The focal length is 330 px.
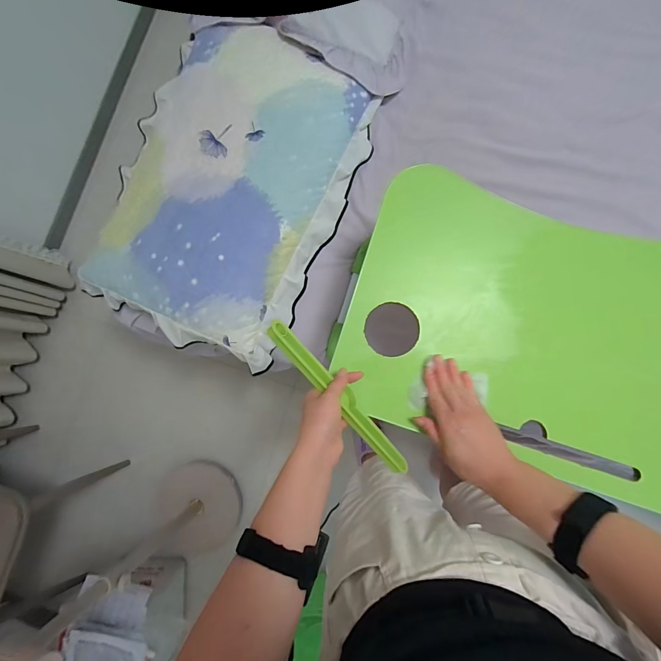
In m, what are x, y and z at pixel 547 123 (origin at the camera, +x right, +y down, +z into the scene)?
(0.472, -0.451, 0.715)

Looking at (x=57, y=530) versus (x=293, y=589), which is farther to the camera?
(x=57, y=530)

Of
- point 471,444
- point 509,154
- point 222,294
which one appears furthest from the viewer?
point 509,154

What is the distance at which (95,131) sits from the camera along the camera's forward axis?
4.704 feet

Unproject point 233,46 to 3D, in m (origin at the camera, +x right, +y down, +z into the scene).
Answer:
(-0.212, -0.620, 0.717)

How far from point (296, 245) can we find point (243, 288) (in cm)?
14.3

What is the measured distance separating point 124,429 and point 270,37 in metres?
1.277

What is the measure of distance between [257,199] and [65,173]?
4.047ft

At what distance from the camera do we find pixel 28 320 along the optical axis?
4.050ft

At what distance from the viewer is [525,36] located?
0.713m

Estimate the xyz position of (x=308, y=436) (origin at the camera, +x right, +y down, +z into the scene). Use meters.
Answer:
(-0.025, 0.120, 0.374)

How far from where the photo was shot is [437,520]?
16.28 inches

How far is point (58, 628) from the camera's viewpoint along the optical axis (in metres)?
0.618

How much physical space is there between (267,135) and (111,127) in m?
1.274

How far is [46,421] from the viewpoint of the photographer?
128.4 cm

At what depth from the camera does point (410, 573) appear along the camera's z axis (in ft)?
1.084

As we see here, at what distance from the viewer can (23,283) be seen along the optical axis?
1.192 meters

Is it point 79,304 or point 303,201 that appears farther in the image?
point 79,304

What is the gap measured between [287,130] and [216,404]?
1077mm

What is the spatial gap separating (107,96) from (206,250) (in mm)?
1380

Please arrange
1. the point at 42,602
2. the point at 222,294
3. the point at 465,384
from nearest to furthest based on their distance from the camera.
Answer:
the point at 465,384 → the point at 222,294 → the point at 42,602

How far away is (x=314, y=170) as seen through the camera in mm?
700

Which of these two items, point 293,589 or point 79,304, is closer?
point 293,589
